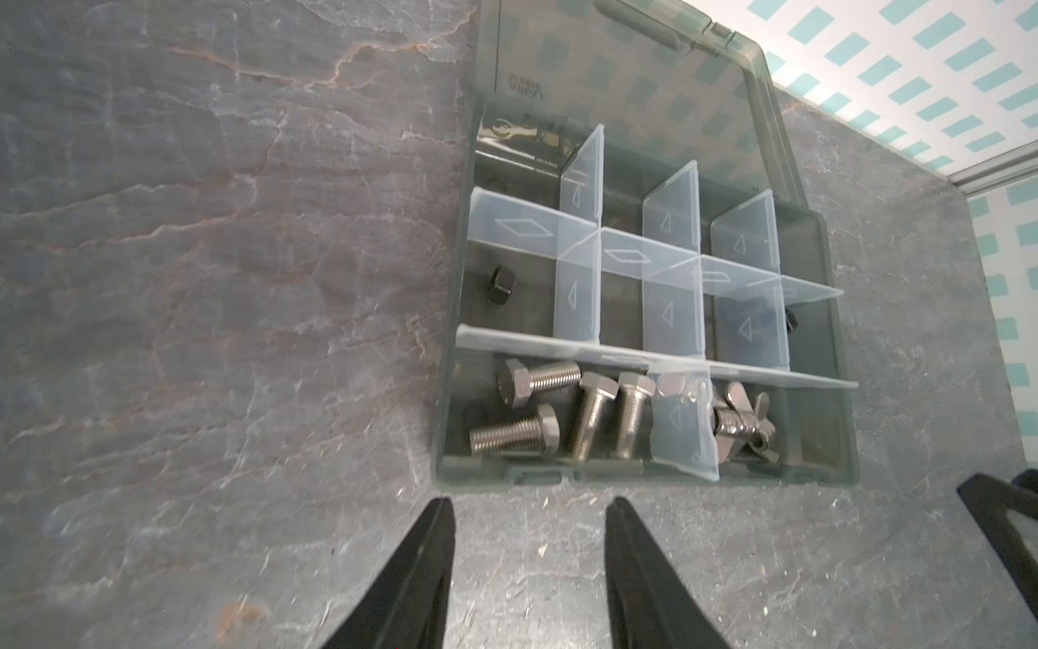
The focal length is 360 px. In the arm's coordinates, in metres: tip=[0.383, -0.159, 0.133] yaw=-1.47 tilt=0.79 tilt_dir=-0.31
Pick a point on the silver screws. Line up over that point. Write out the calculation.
Silver screws: pixel (590, 416)
Spot straight below the gripper: (459, 476)
Gap right in the image ≈ 0.086 m
Gap up in the image ≈ 0.023 m
Image right, in the arm's axes = (cos(yaw), sin(yaw)) = (cos(-1.47), sin(-1.47)) = (0.101, -0.995)
Image up, in the arm's axes = (-sin(yaw), cos(yaw)) = (0.995, 0.101)
Move = gap right × image right + gap up × image up = 0.086 × (0.101, -0.995) + 0.023 × (0.995, 0.101) = (0.032, -0.083) m
Target = tip + move = (0.383, -0.159) + (0.032, -0.083) = (0.415, -0.242) m
Distance to move = √(0.032² + (-0.083)²) = 0.089 m
Lined up already (within 0.02 m)? 0.089 ≥ 0.02, so no
